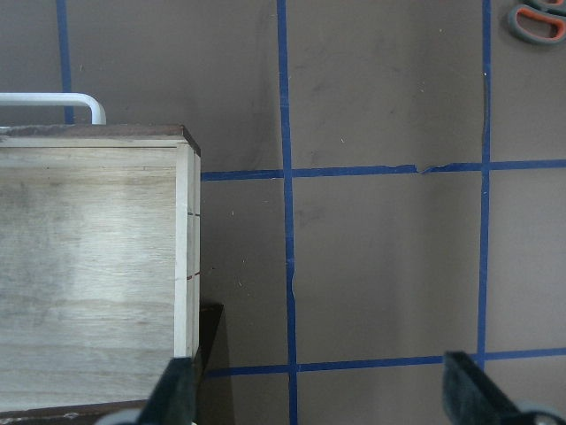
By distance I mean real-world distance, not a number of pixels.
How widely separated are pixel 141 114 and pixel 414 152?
0.317 meters

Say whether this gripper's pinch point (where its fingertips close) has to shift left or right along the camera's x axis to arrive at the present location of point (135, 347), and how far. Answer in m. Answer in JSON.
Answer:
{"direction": "left", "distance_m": 0.143}

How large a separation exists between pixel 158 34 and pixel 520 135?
0.433 metres

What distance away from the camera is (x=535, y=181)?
0.493 metres

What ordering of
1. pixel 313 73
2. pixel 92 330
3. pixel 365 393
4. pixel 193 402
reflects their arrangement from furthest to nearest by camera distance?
pixel 365 393, pixel 313 73, pixel 92 330, pixel 193 402

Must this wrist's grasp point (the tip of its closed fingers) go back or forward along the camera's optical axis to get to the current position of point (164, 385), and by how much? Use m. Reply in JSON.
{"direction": "back", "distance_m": 0.036}

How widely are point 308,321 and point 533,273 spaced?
285mm

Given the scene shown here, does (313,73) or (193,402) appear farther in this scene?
(313,73)

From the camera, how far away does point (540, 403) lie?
525 mm

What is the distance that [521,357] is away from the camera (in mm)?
517

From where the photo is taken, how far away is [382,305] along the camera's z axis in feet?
1.641

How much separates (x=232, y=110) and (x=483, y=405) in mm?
407

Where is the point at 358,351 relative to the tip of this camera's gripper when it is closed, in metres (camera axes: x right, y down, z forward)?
(0.080, 0.111, 0.344)

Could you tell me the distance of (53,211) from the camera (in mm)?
365

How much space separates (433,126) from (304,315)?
271 mm

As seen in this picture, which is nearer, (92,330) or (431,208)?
(92,330)

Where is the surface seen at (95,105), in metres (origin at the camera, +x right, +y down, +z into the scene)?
(-0.155, -0.089, 0.338)

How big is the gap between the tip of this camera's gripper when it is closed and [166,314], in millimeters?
237

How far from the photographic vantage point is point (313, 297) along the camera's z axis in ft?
1.622

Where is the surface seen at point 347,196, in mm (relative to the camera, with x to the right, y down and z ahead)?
(74, -21, 483)

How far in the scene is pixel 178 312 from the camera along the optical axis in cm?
32.4

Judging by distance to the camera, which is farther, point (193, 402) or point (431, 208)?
point (431, 208)

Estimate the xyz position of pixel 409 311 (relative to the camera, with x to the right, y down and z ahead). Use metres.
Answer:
(0.154, 0.119, 0.503)

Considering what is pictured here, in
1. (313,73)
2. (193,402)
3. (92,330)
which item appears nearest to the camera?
(193,402)

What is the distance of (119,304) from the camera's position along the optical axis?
36.3 centimetres

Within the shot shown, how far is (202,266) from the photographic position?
19.05 inches

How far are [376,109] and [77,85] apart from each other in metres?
0.337
